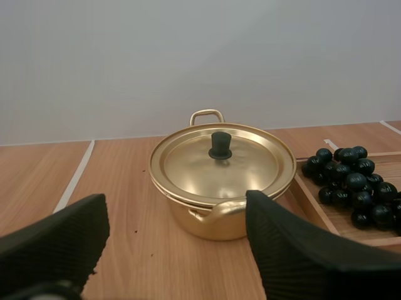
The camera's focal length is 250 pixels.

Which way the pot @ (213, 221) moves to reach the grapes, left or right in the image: right.
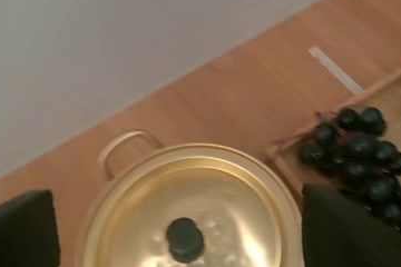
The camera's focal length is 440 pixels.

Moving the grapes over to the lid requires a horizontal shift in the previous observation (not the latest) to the left.
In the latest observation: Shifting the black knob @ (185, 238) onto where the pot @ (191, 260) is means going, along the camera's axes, 0 centimeters right, 2 centimeters down and 1 centimeter forward.
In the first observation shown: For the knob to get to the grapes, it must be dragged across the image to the right.
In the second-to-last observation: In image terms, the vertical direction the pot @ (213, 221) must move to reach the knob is up.
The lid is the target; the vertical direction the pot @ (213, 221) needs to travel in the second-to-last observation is up.
